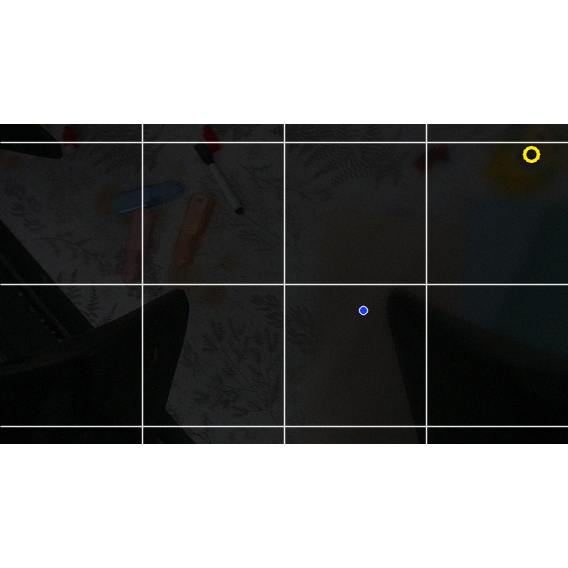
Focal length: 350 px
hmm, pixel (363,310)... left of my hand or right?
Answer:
right
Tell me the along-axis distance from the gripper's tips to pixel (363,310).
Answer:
3.3 in
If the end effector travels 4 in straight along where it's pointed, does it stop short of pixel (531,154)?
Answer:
yep
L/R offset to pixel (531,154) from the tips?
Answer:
right: 8.9 in
